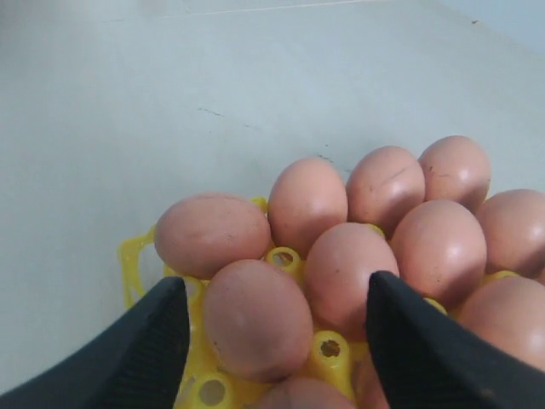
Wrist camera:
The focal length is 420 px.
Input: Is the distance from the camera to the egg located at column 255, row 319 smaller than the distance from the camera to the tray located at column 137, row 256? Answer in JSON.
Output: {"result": true}
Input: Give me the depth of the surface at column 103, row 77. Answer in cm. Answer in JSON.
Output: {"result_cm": 43.3}
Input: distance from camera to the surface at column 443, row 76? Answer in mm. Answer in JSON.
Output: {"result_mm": 468}
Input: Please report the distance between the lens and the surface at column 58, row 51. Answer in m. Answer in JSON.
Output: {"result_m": 0.475}
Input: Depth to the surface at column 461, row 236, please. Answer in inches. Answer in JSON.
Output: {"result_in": 7.2}
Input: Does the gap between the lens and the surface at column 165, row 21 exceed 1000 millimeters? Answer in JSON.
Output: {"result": false}
